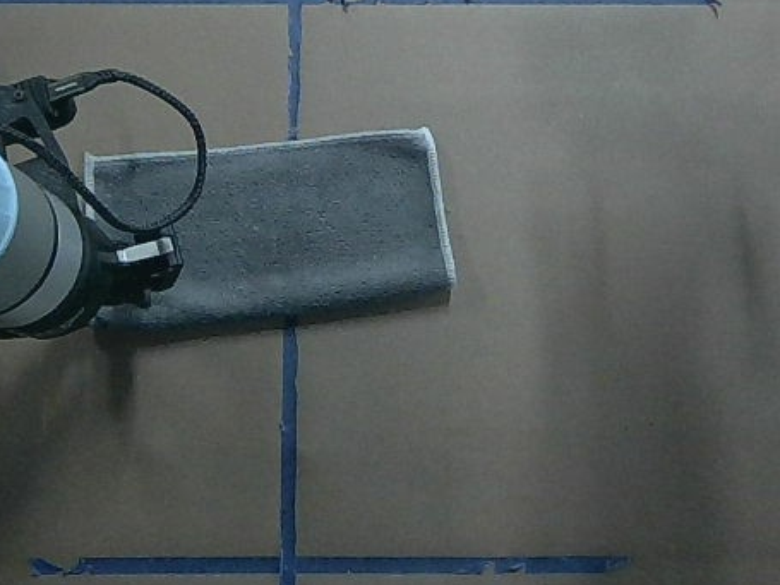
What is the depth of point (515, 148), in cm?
85.5
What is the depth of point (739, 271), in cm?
82.6
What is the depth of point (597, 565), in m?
0.759
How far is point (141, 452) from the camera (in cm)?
78.2
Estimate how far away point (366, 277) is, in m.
0.805
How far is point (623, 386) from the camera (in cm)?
79.5
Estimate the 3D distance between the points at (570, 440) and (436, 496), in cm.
9.7
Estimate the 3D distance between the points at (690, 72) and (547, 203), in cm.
15.3
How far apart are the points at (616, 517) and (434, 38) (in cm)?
35.5
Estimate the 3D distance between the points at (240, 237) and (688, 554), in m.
0.353
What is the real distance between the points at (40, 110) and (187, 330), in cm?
22.1
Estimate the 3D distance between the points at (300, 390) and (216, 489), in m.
0.083
